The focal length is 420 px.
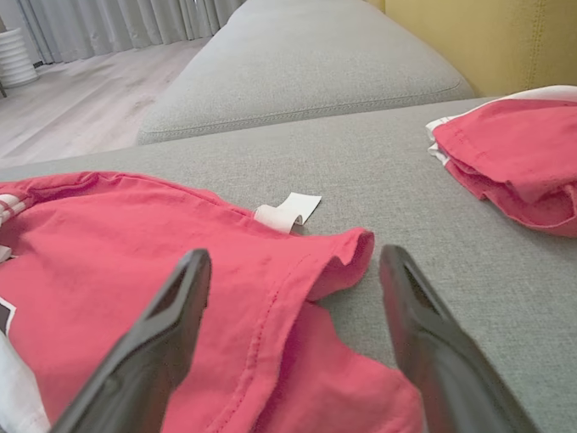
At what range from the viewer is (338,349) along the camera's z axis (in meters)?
0.18

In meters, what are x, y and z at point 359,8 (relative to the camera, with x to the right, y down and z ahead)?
(0.198, -0.585, 1.180)

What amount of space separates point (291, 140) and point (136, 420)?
357 millimetres

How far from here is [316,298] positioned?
214 millimetres

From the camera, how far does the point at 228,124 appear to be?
0.63m

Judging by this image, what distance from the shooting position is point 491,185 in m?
0.26

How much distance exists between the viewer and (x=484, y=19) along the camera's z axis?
628 millimetres

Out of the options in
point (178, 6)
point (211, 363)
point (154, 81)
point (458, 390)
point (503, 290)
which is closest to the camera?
point (458, 390)

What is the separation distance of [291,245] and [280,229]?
45 millimetres

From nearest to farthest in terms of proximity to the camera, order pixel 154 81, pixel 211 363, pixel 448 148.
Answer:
pixel 211 363 < pixel 448 148 < pixel 154 81

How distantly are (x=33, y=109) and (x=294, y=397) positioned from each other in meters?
2.72

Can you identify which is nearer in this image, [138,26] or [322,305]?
[322,305]

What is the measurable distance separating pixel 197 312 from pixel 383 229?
186 mm

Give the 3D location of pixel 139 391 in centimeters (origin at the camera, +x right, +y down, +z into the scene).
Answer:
(-2.5, 2.9, 6.9)

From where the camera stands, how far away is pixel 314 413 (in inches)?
6.17

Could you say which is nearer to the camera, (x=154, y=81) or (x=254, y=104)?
(x=254, y=104)

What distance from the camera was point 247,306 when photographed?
179mm

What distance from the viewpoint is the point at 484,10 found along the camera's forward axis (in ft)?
2.07

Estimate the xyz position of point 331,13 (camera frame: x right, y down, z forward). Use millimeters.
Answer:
(117, -557, 1154)

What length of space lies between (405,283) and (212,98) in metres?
0.64

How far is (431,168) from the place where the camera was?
12.46 inches

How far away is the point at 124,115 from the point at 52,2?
230.9 centimetres
